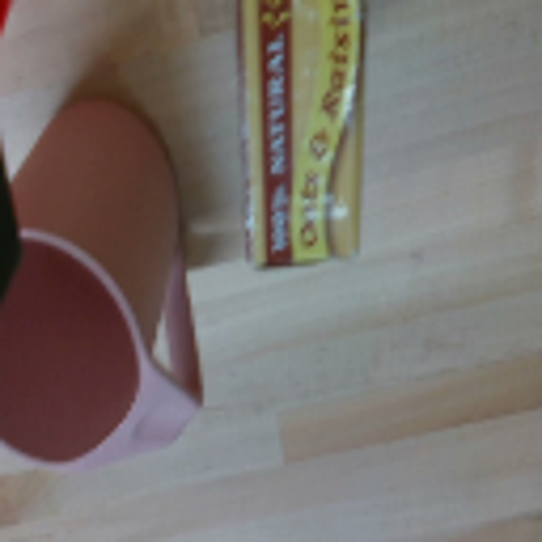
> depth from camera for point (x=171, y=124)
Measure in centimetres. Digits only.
26.4
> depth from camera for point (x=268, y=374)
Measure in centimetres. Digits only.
32.8
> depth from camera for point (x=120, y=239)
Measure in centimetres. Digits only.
20.8
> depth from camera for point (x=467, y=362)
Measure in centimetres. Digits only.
32.2
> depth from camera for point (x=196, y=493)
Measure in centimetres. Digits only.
36.7
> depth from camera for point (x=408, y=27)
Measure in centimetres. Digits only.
24.4
